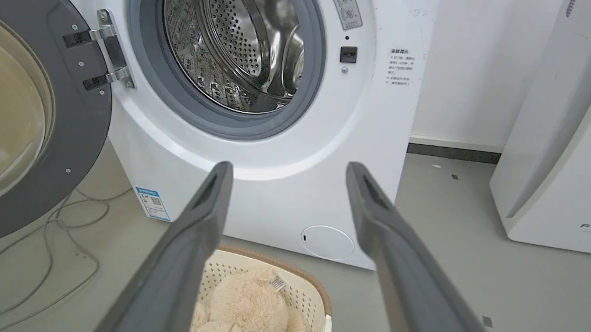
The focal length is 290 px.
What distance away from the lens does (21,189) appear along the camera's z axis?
45.3 centimetres

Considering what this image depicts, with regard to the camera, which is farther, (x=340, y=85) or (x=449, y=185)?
(x=449, y=185)

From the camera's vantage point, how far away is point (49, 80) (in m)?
0.420

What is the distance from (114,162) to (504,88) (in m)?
1.318

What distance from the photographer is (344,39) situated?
1.255 feet

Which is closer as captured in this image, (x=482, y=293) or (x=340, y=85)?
(x=340, y=85)

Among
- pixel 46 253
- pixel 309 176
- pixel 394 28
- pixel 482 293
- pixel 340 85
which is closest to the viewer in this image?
pixel 394 28

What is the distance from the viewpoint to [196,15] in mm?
784

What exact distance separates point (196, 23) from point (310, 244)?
679 millimetres

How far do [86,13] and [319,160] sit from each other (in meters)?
0.472

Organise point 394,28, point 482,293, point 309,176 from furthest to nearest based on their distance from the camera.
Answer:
point 482,293
point 309,176
point 394,28

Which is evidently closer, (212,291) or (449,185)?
(212,291)

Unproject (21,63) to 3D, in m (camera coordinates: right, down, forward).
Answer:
(-0.407, -0.152, 0.390)

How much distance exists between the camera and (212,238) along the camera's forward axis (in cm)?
8.9

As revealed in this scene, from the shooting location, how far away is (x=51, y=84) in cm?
42.4

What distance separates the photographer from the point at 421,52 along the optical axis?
0.349m

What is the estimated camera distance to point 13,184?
1.429 ft

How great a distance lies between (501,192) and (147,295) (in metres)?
0.898

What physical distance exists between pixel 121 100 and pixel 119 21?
0.152m

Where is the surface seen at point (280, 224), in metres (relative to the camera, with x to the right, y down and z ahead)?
(-0.035, 0.126, 0.635)

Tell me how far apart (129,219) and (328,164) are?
660 mm

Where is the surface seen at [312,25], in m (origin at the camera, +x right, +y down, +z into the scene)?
(0.022, -0.190, 0.380)

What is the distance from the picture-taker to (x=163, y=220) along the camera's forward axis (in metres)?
0.774
